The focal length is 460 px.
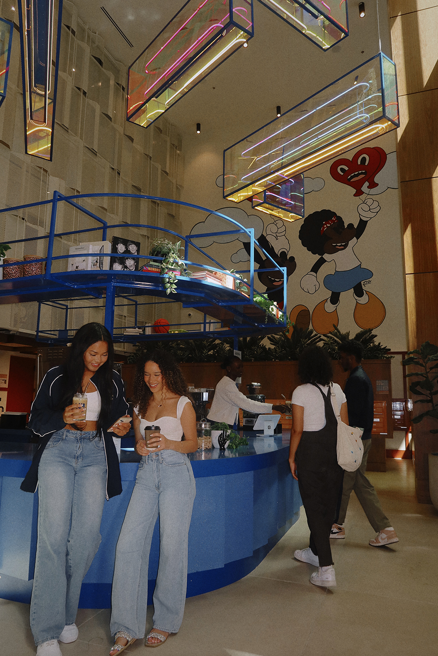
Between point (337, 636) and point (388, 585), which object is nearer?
point (337, 636)

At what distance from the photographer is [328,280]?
1298 cm

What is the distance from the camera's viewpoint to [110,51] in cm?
1264

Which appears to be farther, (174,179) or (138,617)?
(174,179)

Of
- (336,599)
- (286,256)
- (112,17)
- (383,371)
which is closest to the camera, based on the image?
(336,599)

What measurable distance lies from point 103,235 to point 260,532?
3.63 m

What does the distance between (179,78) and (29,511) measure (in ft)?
16.7

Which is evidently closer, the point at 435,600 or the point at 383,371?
the point at 435,600

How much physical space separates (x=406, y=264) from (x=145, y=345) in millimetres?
6792

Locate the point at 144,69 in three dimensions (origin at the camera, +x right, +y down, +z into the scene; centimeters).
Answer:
(-97, -339, 600)

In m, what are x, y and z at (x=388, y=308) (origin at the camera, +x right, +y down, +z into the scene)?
(4.48, -0.51, 12.09)

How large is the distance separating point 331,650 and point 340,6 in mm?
6036

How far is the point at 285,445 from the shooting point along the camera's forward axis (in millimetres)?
4336

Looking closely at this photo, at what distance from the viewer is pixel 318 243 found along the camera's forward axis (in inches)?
523

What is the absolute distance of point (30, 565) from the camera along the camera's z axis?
9.57ft

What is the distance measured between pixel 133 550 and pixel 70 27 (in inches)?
487

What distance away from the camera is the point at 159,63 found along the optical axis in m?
5.71

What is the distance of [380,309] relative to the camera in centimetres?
1217

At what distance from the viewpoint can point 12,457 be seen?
3.11 m

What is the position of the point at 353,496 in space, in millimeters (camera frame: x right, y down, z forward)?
(1963, 2463, 6691)

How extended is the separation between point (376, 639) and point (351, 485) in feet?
5.77

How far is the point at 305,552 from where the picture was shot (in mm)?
3867

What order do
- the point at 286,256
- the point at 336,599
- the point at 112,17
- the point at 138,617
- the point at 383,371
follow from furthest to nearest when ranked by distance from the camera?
the point at 286,256 > the point at 112,17 > the point at 383,371 > the point at 336,599 > the point at 138,617
